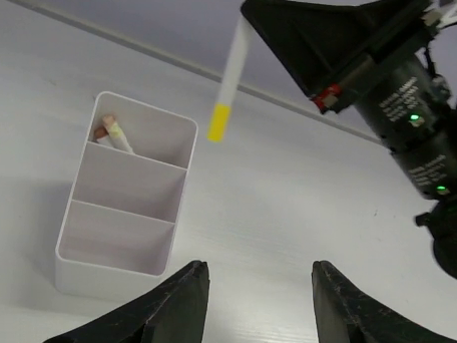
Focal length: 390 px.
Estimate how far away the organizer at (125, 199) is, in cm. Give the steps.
Real span ≈ 19.5 cm
Opposite edges: (102, 297), (150, 105)
Span in the image = sqrt((150 - 102)^2 + (297 - 105)^2) = 198 px
Distance from the camera = focal length * real span / span in the image = 390 * 19.5 / 198 = 38.4 cm
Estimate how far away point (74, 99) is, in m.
0.503
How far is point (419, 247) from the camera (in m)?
0.665
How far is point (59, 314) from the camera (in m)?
0.365
